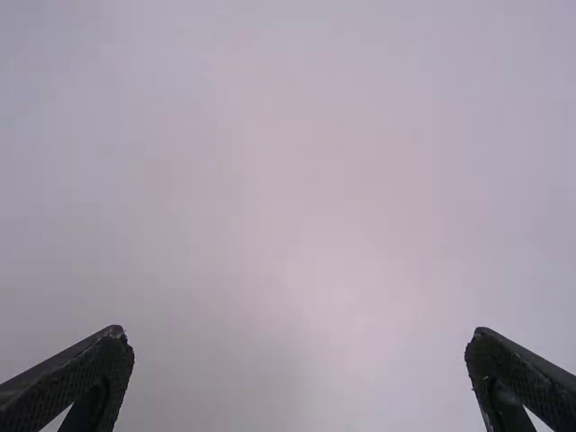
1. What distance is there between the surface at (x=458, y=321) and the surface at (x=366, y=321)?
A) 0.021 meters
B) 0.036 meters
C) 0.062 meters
C)
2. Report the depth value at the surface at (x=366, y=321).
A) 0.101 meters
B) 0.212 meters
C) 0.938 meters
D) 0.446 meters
B)
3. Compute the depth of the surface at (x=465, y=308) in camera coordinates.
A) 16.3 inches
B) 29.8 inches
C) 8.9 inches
C)
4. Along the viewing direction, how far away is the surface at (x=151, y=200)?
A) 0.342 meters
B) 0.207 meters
B)
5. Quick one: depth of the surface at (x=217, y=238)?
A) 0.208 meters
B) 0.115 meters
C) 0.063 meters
A)
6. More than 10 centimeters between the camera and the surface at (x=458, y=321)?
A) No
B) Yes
B)
